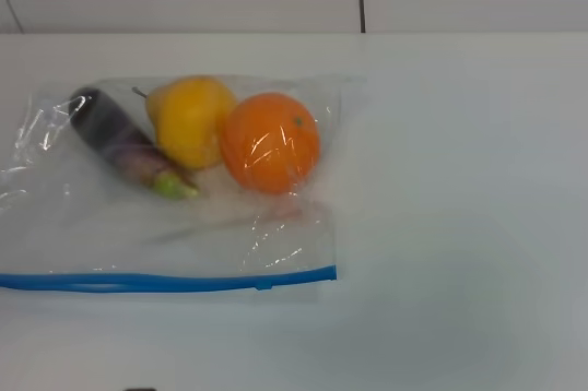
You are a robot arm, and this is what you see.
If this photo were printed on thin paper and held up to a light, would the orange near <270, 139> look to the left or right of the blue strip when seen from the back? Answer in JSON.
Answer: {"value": "left"}
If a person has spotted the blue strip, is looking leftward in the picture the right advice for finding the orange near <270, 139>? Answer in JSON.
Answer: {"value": "no"}
